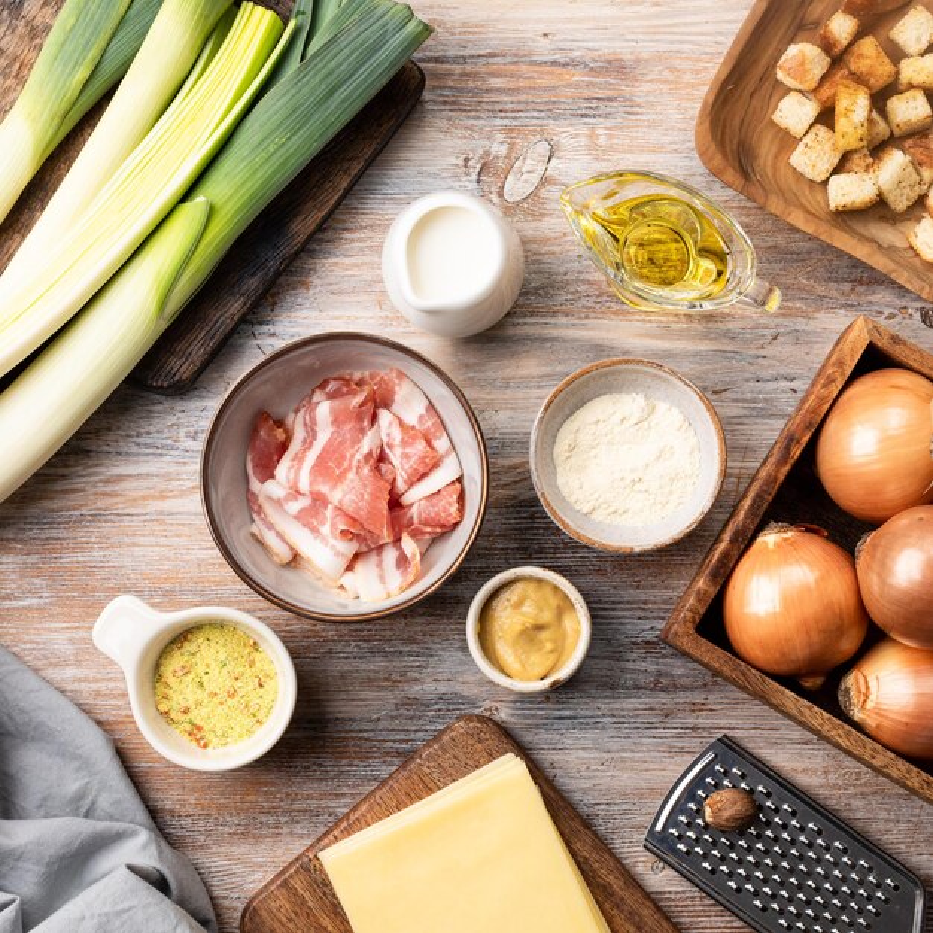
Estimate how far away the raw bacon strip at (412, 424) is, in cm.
68.9
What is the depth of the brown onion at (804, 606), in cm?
62.6
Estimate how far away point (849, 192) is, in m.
0.688
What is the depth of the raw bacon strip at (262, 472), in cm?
69.3
